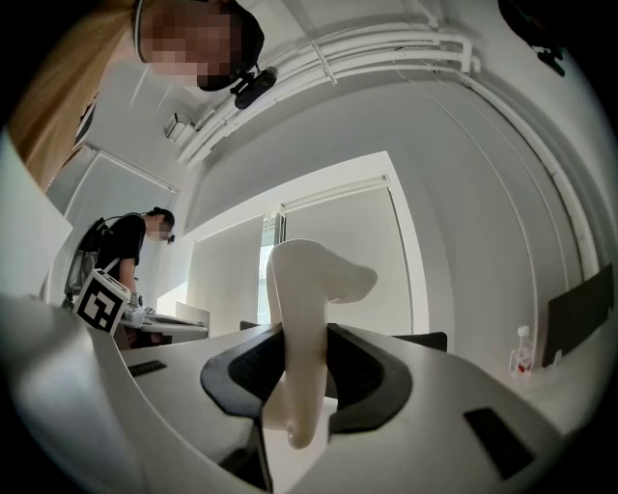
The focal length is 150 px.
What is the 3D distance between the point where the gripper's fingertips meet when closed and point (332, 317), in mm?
698

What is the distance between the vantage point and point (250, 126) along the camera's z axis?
62.52 inches

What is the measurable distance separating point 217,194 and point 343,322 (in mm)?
1564

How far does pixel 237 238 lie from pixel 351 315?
3.411ft

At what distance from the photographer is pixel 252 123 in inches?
62.94

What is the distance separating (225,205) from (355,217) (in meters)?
1.038

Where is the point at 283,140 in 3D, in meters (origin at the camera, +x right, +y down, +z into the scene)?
(-0.216, -0.923, 1.053)

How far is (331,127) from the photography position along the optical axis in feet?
2.780

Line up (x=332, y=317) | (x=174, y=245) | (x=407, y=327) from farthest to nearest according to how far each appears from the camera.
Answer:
1. (x=174, y=245)
2. (x=332, y=317)
3. (x=407, y=327)

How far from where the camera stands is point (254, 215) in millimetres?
1123

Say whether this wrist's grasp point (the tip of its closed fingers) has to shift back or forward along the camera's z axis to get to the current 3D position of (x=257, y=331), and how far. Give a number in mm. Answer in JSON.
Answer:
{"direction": "back", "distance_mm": 26}

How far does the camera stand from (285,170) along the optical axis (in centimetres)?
90.0

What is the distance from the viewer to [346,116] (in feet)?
2.723

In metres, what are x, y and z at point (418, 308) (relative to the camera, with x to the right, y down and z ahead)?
(0.451, 0.242, 0.493)

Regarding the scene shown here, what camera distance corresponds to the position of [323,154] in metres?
0.794

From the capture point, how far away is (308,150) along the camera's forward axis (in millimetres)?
863

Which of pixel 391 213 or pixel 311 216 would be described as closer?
pixel 391 213

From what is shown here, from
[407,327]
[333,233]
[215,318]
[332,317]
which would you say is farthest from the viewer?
[215,318]

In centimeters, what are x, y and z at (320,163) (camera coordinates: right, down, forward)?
(6.3, -48.9, 75.6)

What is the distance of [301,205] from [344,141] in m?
0.499

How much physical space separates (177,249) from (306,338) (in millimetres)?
2049

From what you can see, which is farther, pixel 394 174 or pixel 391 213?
pixel 391 213

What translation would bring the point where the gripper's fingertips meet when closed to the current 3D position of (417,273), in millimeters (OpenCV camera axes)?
(433, 42, 386)

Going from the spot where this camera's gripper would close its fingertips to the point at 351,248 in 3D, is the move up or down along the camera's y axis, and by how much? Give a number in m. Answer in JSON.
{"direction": "up", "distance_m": 0.059}

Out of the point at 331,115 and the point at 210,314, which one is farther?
the point at 210,314

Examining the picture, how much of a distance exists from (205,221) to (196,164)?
1.299m

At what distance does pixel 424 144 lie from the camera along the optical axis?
536mm
